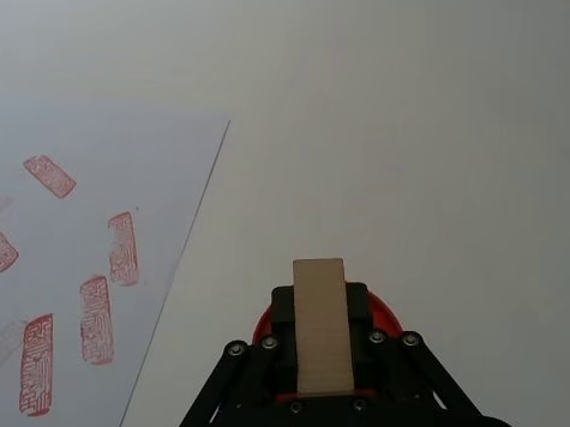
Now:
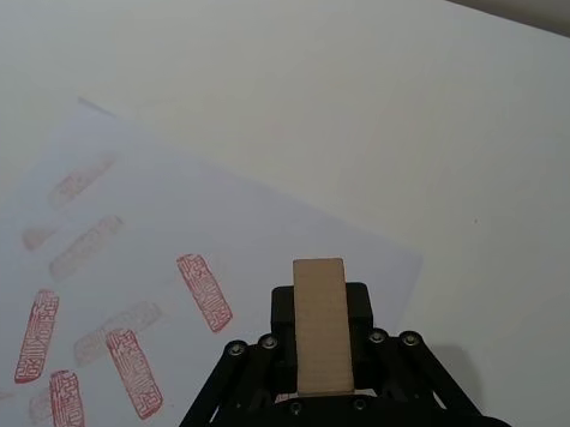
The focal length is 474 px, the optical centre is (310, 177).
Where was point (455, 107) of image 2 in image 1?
[242, 26]
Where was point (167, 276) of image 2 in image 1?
[15, 178]
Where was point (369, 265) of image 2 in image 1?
[191, 130]
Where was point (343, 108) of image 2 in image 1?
[154, 44]
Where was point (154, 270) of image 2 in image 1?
[2, 177]
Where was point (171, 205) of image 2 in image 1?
[13, 133]
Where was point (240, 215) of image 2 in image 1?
[76, 124]
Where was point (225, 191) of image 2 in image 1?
[60, 113]
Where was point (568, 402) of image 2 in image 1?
[365, 172]
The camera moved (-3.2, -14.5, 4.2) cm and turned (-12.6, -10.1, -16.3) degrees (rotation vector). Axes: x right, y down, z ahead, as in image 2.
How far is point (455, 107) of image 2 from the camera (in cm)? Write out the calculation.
Match in image 1: (242, 26)
Lens distortion: small
With the camera's turn undone = (242, 26) rotated by (12.6, 10.1, 16.3) degrees = (388, -101)
Parallax in y = -101 - 107 = -208 px
Pixels from centre = -101 - 177 = -278 px
Depth = (focal length * move down - pixels from centre * move ahead) / parallax = (474 * (-14.5) - (-278) * 4.2) / (-208) = (-6873 - (-1167.6)) / (-208) = -5705.4 / (-208) = 27.4 cm
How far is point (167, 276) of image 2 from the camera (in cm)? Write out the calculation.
Match in image 1: (15, 178)
Lens distortion: small
With the camera's turn undone = (15, 178) rotated by (12.6, 10.1, 16.3) degrees = (136, 9)
Parallax in y = 9 - 276 = -267 px
Pixels from centre = 9 - 177 = -168 px
Depth = (focal length * move down - pixels from centre * move ahead) / parallax = (474 * (-14.5) - (-168) * 4.2) / (-267) = (-6873 - (-705.6)) / (-267) = -6167.4 / (-267) = 23.1 cm
